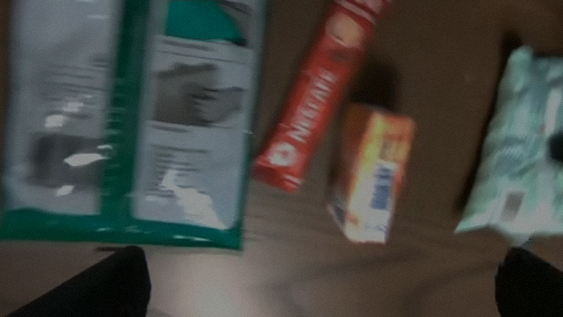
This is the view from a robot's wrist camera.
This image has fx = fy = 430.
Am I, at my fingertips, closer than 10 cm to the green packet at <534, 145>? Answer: nope
